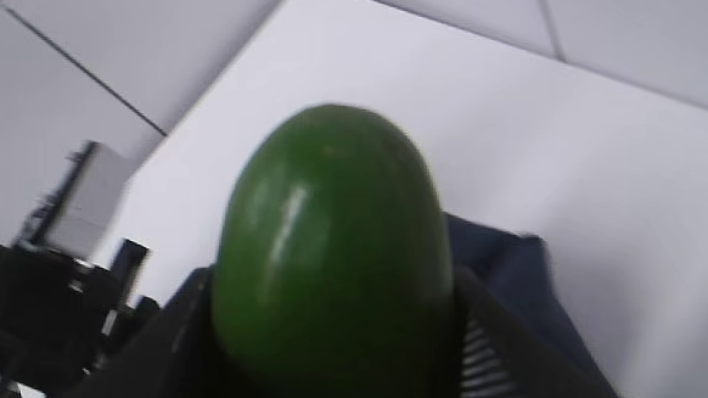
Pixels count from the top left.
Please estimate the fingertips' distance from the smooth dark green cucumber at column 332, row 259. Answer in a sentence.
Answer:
Distance is 4 cm.
